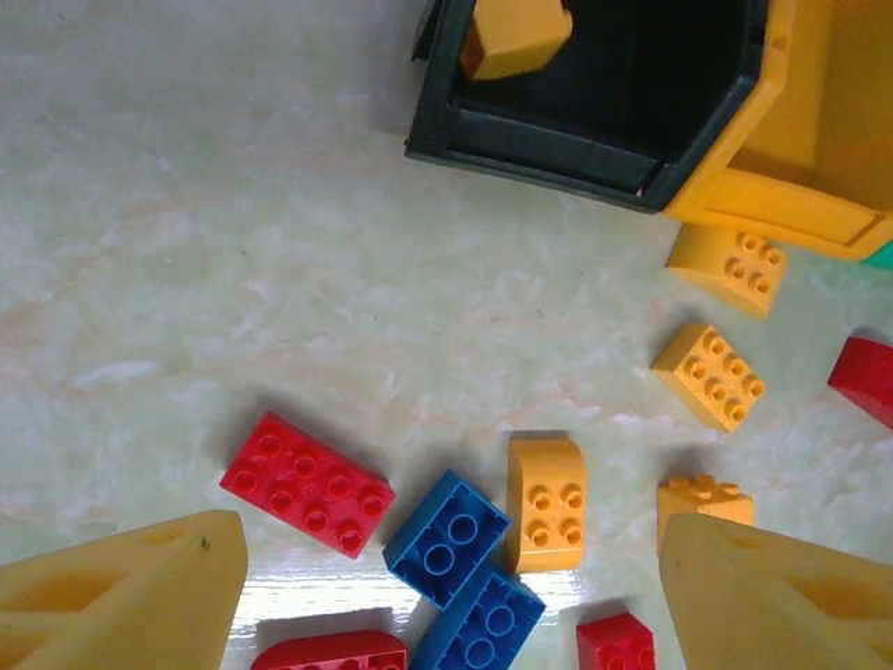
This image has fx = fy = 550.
When the red lego at 309,483 is pulled away from the yellow lego at 547,504, which side of the red lego at 309,483 goes first, left or right? Answer: left
If the robot pushed the yellow lego at 547,504 sideways toward the red lego at 309,483, would it push to the right or left, as seen by the camera? Answer: left
